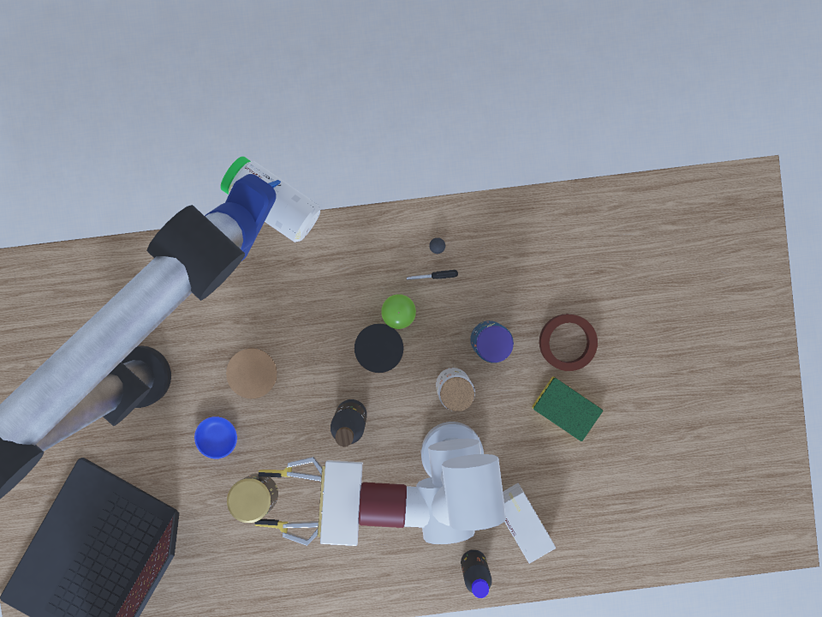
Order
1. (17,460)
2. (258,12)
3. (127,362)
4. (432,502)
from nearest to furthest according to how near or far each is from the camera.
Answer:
(17,460)
(432,502)
(127,362)
(258,12)

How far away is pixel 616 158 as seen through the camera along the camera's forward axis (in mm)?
2645

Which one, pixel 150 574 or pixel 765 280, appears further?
pixel 765 280

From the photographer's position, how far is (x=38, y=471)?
1.73 m

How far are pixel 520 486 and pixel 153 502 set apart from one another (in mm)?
697

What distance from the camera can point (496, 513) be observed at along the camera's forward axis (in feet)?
4.58

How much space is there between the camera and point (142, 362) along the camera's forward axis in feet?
5.51

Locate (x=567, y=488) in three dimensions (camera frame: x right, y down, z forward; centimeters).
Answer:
(30.1, 34.6, 174.9)

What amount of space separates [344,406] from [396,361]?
0.14 metres

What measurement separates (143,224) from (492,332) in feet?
4.60

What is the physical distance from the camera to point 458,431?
1.71m

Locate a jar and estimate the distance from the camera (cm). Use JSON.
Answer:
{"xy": [455, 389], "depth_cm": 159.5}

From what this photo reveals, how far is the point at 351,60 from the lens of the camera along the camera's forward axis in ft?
8.60

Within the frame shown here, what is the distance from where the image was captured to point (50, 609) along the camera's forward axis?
1.73m

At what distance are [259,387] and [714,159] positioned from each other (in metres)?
1.60

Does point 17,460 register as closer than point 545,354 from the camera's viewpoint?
Yes

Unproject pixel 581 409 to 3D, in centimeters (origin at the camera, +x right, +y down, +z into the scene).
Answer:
(32.3, 19.0, 171.7)

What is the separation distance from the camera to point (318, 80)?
2622 mm
